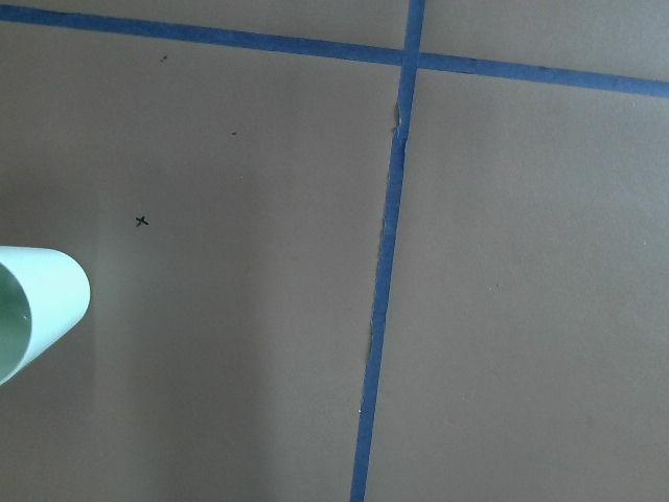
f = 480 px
Q1. Compute the norm of the vector from pixel (501, 271) to pixel (130, 35). Measure in cm. Reply in plain English.
A1. Around 29.0 centimeters, point to point.

Q2. Is the separation between pixel (587, 101) and the camera under 10 centimeters? (Y/N)
A2. N

Q3. Pixel (501, 271) — depth? Measure in cm. Reply in plain English.
A3. The camera is 33.2 centimeters from pixel (501, 271).

Q4. distance pixel (193, 252) and pixel (587, 101)
Measure in cm. Reply in plain English.
A4. About 28.2 centimeters.

Q5. If I'm looking through this camera, how far away is pixel (193, 252)? Measure in cm. Reply in plain English.
A5. Roughly 32.4 centimeters from the viewpoint.

Q6. Range to pixel (319, 30)? Measure in cm. Reply in plain English.
A6. It's about 31.3 centimeters away.

Q7. How far is pixel (130, 35) from where the picture was taken? Measure in cm. Reply in plain English.
A7. Somewhere near 30.9 centimeters.

Q8. What's the depth of pixel (159, 349) in this frame? Measure in cm. Reply in plain English.
A8. Close to 33.0 centimeters.

